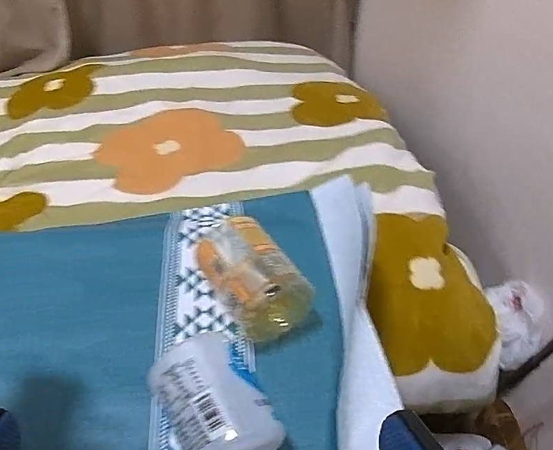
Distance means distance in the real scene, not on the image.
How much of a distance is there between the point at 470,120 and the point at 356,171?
0.33 m

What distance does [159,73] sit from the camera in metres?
1.02

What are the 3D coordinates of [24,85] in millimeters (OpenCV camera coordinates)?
(-674, -421, 1008)

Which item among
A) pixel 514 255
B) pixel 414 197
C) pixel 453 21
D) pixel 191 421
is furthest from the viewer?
pixel 453 21

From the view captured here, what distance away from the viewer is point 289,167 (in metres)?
0.76

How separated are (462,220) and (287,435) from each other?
0.78 metres

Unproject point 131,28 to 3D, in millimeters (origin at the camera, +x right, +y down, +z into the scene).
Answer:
(-441, -667, 1259)

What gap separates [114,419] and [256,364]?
10.8 cm

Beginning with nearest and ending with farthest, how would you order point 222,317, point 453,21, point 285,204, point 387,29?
1. point 222,317
2. point 285,204
3. point 453,21
4. point 387,29

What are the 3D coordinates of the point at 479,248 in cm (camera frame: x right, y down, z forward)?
(43.0, 3.5, 83.4)

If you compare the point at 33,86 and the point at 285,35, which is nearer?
the point at 33,86

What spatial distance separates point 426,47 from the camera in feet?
3.09

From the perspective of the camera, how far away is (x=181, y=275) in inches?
13.76

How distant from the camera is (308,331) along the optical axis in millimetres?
314

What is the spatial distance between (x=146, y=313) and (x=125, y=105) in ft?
2.38

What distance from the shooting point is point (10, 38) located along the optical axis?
109.3 cm

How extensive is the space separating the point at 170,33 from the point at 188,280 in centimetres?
120.9

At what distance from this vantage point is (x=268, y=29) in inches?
53.65

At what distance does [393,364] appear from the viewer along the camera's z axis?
44.8cm

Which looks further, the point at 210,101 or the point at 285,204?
the point at 210,101

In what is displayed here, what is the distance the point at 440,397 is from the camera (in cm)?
46.3

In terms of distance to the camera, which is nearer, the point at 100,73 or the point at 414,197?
the point at 414,197

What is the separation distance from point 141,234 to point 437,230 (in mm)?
393
